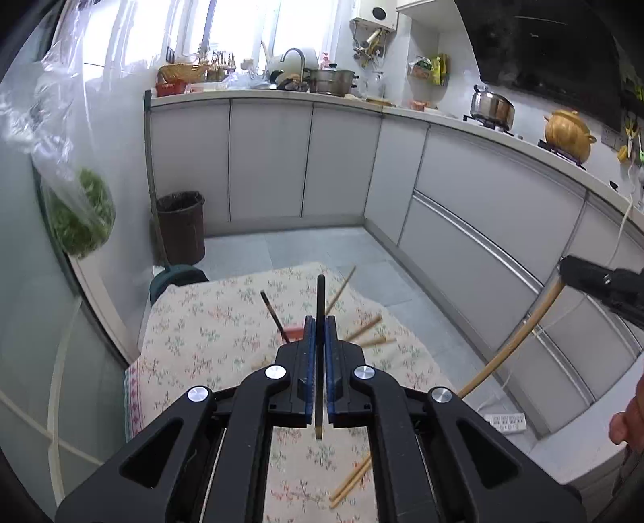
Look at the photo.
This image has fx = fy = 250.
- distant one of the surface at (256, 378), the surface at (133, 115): The surface at (133, 115).
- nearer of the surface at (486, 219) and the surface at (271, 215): The surface at (486, 219).
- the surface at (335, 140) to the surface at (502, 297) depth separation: 51 cm.
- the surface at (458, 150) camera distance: 79 cm.
